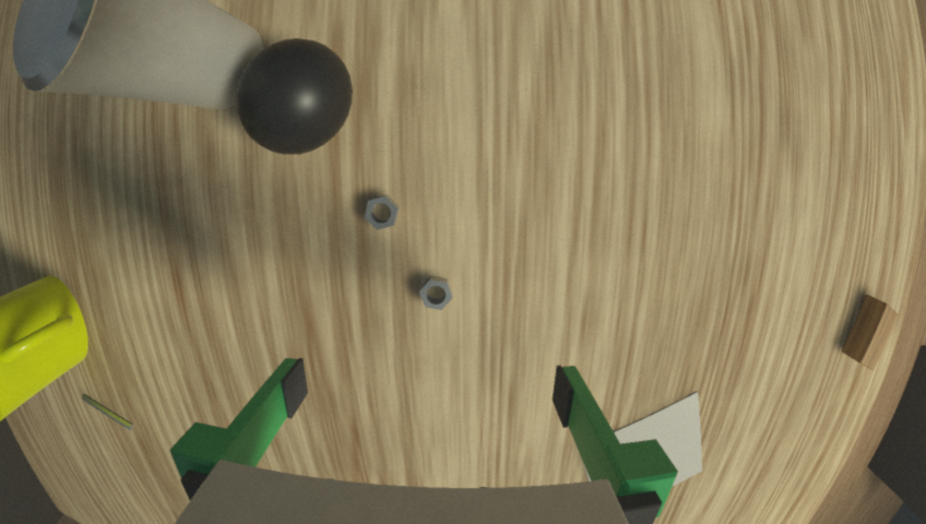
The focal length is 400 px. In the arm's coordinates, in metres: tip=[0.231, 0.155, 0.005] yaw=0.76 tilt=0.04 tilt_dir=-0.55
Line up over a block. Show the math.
Block: at (870, 332)
Going straight down, the gripper lands at: (434, 313)
Offset right in the image ~ 0.387 m
Offset up in the image ~ -0.022 m
Image right, in the arm's axes = (cos(yaw), sin(yaw)) = (cos(0.76), sin(0.76)) = (0.725, 0.689)
Image up, in the arm's axes = (-sin(yaw), cos(yaw)) = (-0.689, 0.725)
Move = offset right * image right + offset up * image up = 0.387 * (0.725, 0.689) + (-0.022) * (-0.689, 0.725) = (0.296, 0.251) m
Goal = tip + move = (0.231, 0.155) + (0.296, 0.251) = (0.527, 0.406) m
Distance to move = sqrt(0.296**2 + 0.251**2) = 0.388 m
Lined up to begin with (within 0.02 m)? 0.388 >= 0.02, so no
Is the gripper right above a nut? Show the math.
Nut: at (432, 301)
Going straight down, the gripper lands at: (434, 313)
Offset right in the image ~ -0.001 m
Offset up in the image ~ 0.009 m
Image right, in the arm's axes = (cos(yaw), sin(yaw)) = (cos(0.76), sin(0.76)) = (0.725, 0.689)
Image up, in the arm's axes = (-sin(yaw), cos(yaw)) = (-0.689, 0.725)
Move = offset right * image right + offset up * image up = -0.001 * (0.725, 0.689) + 0.009 * (-0.689, 0.725) = (-0.007, 0.006) m
Goal = tip + move = (0.231, 0.155) + (-0.007, 0.006) = (0.224, 0.161) m
Distance to move = sqrt((-0.007)**2 + 0.006**2) = 0.009 m
Lined up (within 0.02 m)? 0.009 < 0.02, so yes
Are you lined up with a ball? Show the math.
Ball: at (294, 96)
Going straight down, the gripper lands at: (434, 313)
Offset right in the image ~ -0.057 m
Offset up in the image ~ 0.114 m
Image right, in the arm's axes = (cos(yaw), sin(yaw)) = (cos(0.76), sin(0.76)) = (0.725, 0.689)
Image up, in the arm's axes = (-sin(yaw), cos(yaw)) = (-0.689, 0.725)
Move = offset right * image right + offset up * image up = -0.057 * (0.725, 0.689) + 0.114 * (-0.689, 0.725) = (-0.120, 0.043) m
Goal = tip + move = (0.231, 0.155) + (-0.120, 0.043) = (0.111, 0.198) m
Distance to move = sqrt((-0.120)**2 + 0.043**2) = 0.127 m
Lined up (within 0.02 m)? 0.127 >= 0.02, so no
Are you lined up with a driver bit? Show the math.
Driver bit: at (108, 412)
Going straight down, the gripper lands at: (434, 313)
Offset right in the image ~ -0.305 m
Offset up in the image ~ -0.115 m
Image right, in the arm's axes = (cos(yaw), sin(yaw)) = (cos(0.76), sin(0.76)) = (0.725, 0.689)
Image up, in the arm's axes = (-sin(yaw), cos(yaw)) = (-0.689, 0.725)
Move = offset right * image right + offset up * image up = -0.305 * (0.725, 0.689) + (-0.115) * (-0.689, 0.725) = (-0.142, -0.294) m
Goal = tip + move = (0.231, 0.155) + (-0.142, -0.294) = (0.089, -0.139) m
Distance to move = sqrt((-0.142)**2 + (-0.294)**2) = 0.326 m
Lined up (within 0.02 m)? 0.326 >= 0.02, so no
